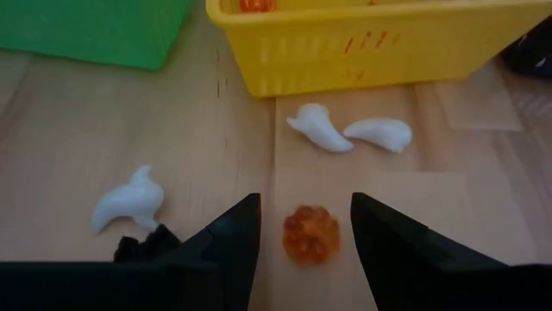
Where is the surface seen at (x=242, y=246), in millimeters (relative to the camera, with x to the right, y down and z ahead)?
(-9, 24, 76)

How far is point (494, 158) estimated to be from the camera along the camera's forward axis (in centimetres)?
14.1

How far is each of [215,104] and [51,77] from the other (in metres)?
0.092

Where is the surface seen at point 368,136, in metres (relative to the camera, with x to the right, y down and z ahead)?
(0.043, -0.010, 0.134)

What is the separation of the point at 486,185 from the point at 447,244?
0.302ft

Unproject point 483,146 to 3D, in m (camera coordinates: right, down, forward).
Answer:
(0.107, -0.005, 0.144)

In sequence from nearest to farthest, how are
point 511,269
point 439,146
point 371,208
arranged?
point 511,269, point 371,208, point 439,146

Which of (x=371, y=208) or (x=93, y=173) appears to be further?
(x=93, y=173)

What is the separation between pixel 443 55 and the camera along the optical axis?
13.5 centimetres

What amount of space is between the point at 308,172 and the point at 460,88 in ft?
0.350

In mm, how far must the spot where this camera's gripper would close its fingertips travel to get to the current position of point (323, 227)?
12

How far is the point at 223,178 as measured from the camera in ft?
0.424

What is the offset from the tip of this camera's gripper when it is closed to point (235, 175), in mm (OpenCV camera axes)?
(-30, -10, 21)

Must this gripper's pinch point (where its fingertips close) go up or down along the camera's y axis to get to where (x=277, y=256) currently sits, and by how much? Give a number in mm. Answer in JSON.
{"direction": "down", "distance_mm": 22}

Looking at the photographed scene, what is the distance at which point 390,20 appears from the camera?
4.16 inches

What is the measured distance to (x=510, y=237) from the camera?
0.403 feet

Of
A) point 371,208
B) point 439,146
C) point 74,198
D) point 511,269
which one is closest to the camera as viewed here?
point 511,269

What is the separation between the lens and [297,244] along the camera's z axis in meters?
0.111

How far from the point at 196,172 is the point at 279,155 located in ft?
0.130

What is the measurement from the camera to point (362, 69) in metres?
0.138

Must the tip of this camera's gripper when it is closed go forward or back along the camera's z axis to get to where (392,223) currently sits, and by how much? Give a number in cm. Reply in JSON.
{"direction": "back", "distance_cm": 3.2}

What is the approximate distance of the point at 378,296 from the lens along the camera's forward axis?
84 mm

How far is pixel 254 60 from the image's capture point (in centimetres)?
11.8

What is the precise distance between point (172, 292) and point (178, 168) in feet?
0.322

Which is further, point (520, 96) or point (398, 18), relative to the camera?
point (520, 96)

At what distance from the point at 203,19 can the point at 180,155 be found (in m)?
0.098
